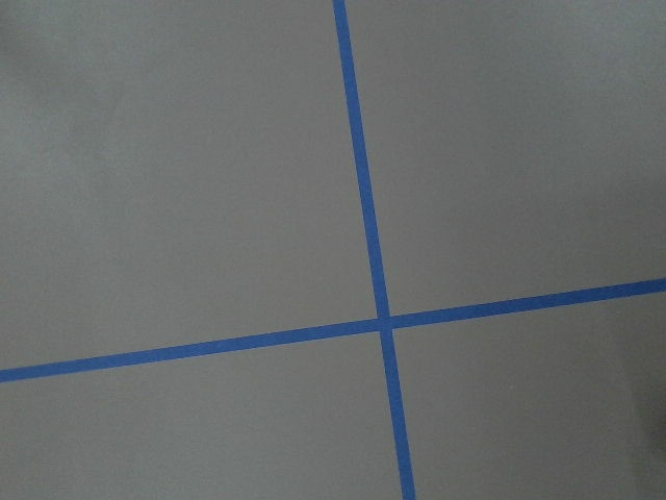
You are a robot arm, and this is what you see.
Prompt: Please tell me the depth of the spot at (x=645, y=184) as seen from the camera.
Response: 14.9 in, roughly.

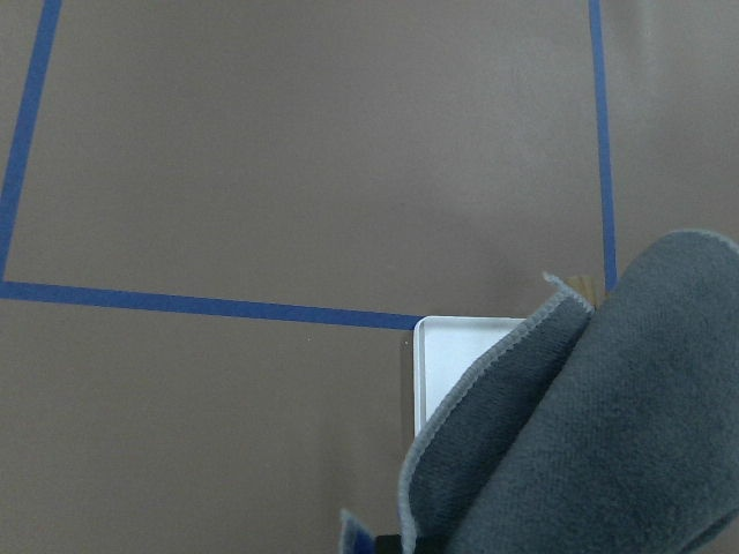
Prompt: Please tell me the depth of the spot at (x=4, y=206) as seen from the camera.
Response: 12.2 in, roughly.

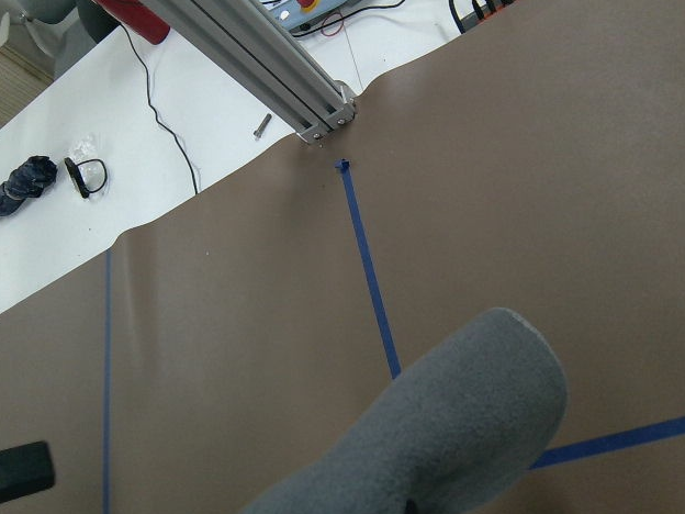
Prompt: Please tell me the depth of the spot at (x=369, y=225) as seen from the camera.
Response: 20.1 in, roughly.

